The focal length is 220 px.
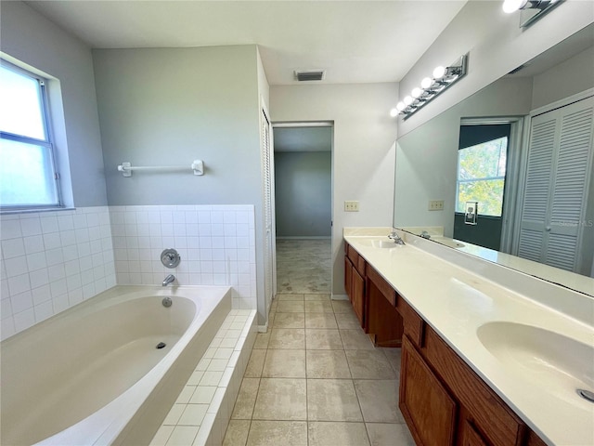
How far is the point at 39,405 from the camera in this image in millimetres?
1156

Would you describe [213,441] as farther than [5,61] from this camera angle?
No

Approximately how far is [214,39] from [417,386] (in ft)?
8.30

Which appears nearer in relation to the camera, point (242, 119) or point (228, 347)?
point (228, 347)

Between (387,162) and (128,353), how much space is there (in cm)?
285

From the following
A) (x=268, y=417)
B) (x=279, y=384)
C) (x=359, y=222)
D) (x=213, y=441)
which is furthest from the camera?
(x=359, y=222)

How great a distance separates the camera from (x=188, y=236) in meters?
1.91

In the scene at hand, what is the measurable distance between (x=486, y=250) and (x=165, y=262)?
91.9 inches

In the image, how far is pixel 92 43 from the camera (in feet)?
5.54

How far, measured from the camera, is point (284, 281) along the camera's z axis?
326cm

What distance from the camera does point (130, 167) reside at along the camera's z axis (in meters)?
1.79

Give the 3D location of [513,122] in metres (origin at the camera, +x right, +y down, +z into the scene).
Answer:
(1.06, -0.49, 1.07)

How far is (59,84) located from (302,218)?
16.1 feet

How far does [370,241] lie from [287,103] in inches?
67.7

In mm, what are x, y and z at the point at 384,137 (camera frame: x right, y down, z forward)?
(942, -912, 2336)

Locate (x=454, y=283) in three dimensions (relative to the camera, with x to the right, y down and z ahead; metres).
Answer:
(0.84, 0.32, 1.16)

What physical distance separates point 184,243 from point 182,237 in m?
0.06

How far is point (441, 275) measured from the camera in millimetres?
1283

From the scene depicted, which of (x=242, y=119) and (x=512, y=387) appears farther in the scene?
(x=242, y=119)

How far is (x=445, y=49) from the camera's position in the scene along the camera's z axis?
1554 millimetres

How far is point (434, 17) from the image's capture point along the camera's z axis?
1.45 metres

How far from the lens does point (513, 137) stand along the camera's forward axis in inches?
42.0

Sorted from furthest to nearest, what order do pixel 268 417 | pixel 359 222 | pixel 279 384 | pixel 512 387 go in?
1. pixel 359 222
2. pixel 279 384
3. pixel 268 417
4. pixel 512 387
